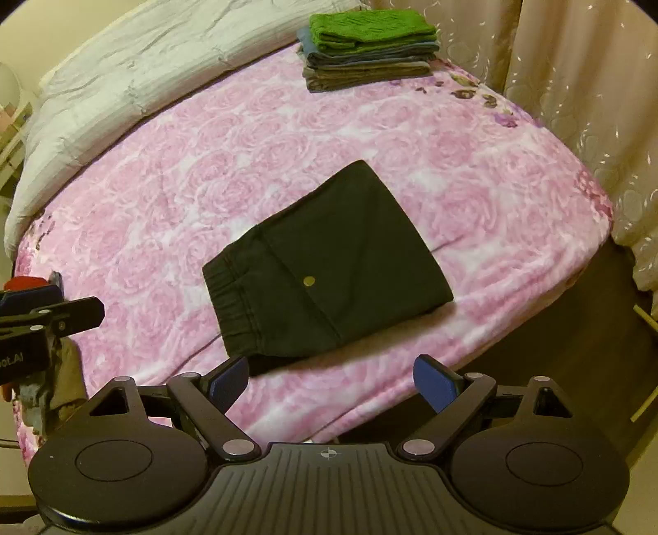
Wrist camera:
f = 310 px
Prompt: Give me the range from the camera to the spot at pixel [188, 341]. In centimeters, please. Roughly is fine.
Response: Depth: 43 cm.

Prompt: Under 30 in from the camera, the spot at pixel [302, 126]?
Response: Yep

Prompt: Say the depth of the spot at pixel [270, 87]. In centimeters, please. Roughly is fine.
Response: 66 cm.

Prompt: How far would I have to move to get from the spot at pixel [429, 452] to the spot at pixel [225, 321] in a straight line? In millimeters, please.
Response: Looks like 333 mm.

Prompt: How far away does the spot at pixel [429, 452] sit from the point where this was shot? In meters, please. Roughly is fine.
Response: 0.06 m, roughly.

